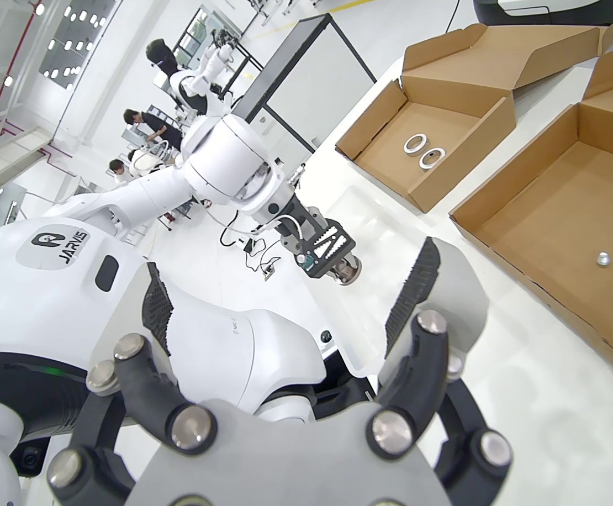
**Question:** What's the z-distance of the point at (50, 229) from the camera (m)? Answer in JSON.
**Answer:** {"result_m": 0.320}

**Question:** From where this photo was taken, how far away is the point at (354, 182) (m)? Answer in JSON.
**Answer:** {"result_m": 0.682}

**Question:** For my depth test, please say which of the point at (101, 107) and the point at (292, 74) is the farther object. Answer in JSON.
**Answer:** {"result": "point at (101, 107)"}

